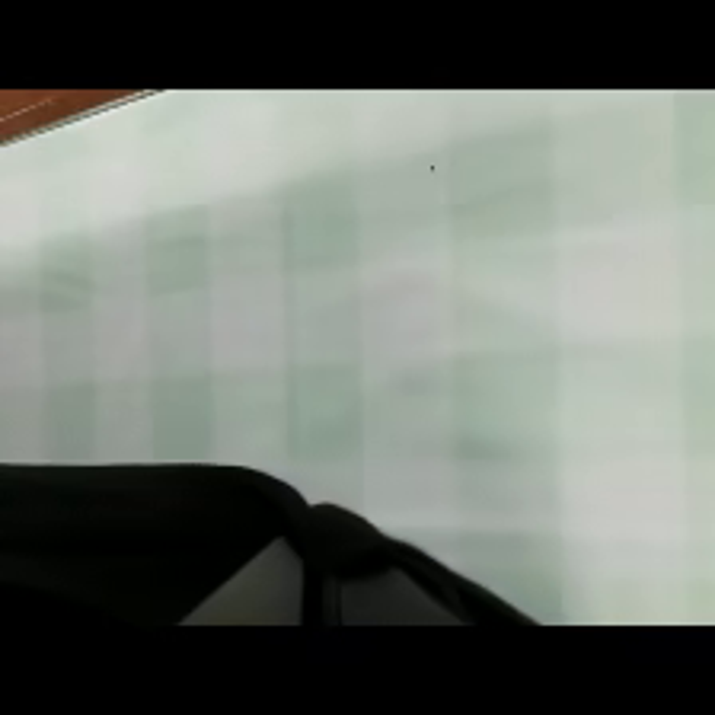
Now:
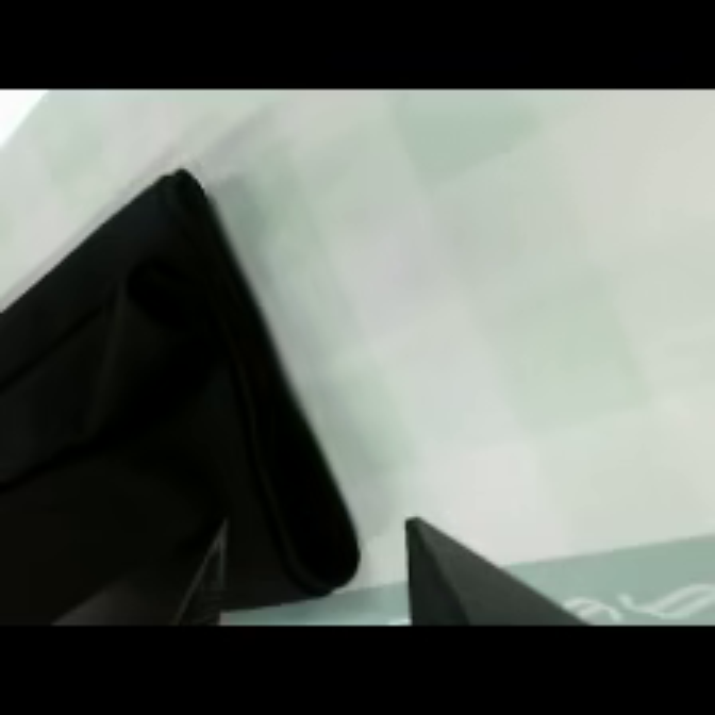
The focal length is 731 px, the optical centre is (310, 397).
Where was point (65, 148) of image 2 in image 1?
[454, 383]
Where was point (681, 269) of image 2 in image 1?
out of view
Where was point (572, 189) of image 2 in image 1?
out of view
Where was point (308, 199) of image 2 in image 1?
out of view
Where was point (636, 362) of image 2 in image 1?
out of view
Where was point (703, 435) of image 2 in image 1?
out of view
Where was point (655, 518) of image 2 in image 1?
out of view
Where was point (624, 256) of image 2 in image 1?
out of view
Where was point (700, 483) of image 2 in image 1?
out of view
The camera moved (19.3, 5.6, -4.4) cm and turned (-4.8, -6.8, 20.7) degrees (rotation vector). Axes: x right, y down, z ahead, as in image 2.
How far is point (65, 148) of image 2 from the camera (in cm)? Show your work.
In image 1: (454, 383)
Lens distortion: small
Without the rotation = (454, 383) rotated by (4.8, 6.8, -20.7) degrees = (520, 253)
Parallax in x = 520 − 65 = 455 px
Pixels from centre = 520 − 310 = 210 px
Depth = (focal length × move right − pixels from centre × move ahead) / parallax = (731 × 19.3 − 210 × (-4.4)) / 455 = (14108.3 − (-924)) / 455 = 15032.3 / 455 = 33.0 cm
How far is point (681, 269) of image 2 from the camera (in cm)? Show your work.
In image 1: out of view, so can't triangulate
Depth ≈ 20.1 cm
